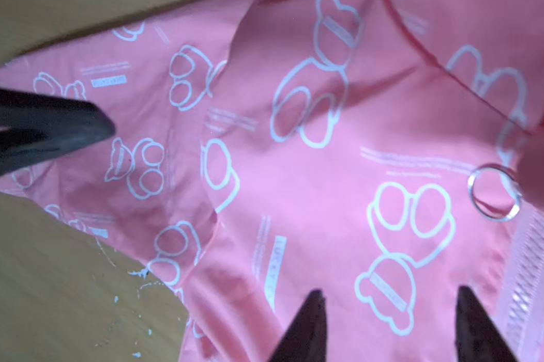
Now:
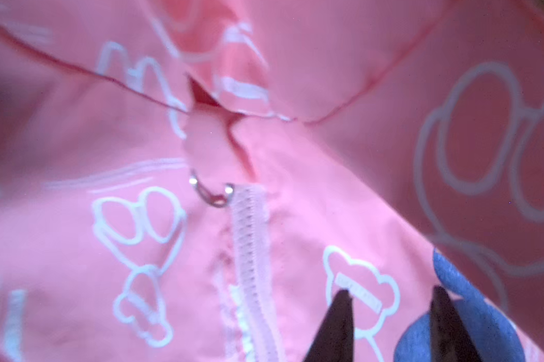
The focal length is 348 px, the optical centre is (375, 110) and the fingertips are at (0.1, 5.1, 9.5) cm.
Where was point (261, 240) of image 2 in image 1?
out of view
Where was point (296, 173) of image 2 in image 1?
out of view
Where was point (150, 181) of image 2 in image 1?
[437, 178]
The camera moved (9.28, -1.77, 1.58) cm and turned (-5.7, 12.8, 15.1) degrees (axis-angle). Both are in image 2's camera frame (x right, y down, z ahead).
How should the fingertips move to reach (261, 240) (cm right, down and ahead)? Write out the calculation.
Same point in image 1: out of view, so can't triangulate
Estimated depth ~ 13.7 cm
Right of the camera ~ -4.5 cm
Down from the camera ~ 4.8 cm
Offset = (right, down, depth) - fingertips = (-4.5, 4.8, 13.7) - (0.1, 5.1, 9.5) = (-4.6, -0.3, 4.2) cm
Between the fingers? no
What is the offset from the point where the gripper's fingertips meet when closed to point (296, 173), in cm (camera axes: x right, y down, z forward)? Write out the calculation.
Same point in image 1: out of view, so can't triangulate
Estimated depth ~ 12.4 cm
Right of the camera = (x - centre x) * depth / focal length = (296 - 375) * 12.4 / 348 = -2.8 cm
Down from the camera = (y - centre y) * depth / focal length = (173 - 110) * 12.4 / 348 = 2.2 cm
Offset = (right, down, depth) - fingertips = (-2.8, 2.2, 12.4) - (0.1, 5.1, 9.5) = (-2.9, -2.9, 2.9) cm
Between the fingers? no
